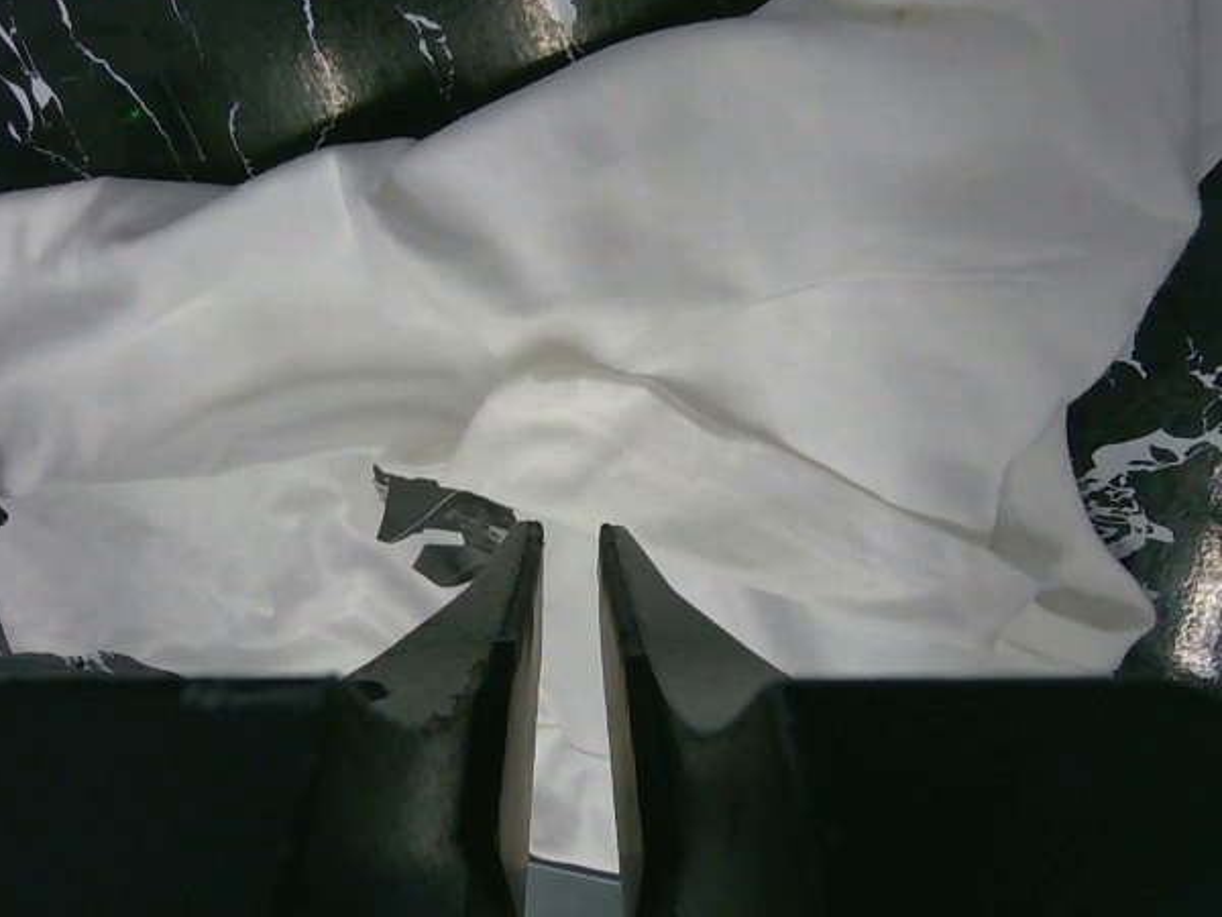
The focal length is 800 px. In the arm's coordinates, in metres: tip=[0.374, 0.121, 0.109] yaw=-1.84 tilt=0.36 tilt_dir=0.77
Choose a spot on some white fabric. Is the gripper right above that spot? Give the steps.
White fabric: at (762, 294)
Going straight down, the gripper lands at: (667, 323)
Offset right in the picture ≈ 0.022 m
Offset up in the picture ≈ 0.007 m
Picture right, in the arm's axes = (cos(yaw), sin(yaw)) = (cos(-1.84), sin(-1.84)) = (-0.266, -0.964)
Picture up, in the arm's axes = (-sin(yaw), cos(yaw)) = (0.964, -0.266)
Move = offset right · picture right + offset up · picture up = 0.022 · (-0.266, -0.964) + 0.007 · (0.964, -0.266) = (0.001, -0.023) m
New position = tip + move = (0.374, 0.121) + (0.001, -0.023) = (0.375, 0.098) m
Length of the move = √(0.001² + (-0.023)²) = 0.023 m
Lined up (within 0.02 m)? 0.023 ≥ 0.02, so no
